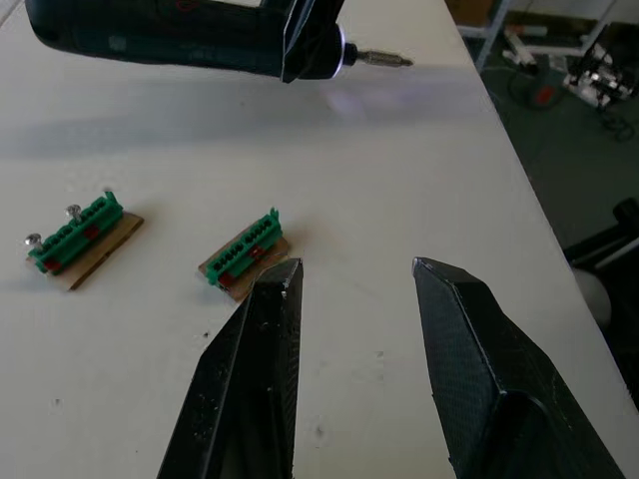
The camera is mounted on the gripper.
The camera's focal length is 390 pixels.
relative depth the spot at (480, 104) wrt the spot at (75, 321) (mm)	138
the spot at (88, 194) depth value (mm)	223
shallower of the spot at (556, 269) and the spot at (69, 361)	spot at (69, 361)
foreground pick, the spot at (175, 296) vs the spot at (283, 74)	spot at (175, 296)
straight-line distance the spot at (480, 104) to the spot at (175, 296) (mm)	276
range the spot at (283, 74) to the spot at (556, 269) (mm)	203
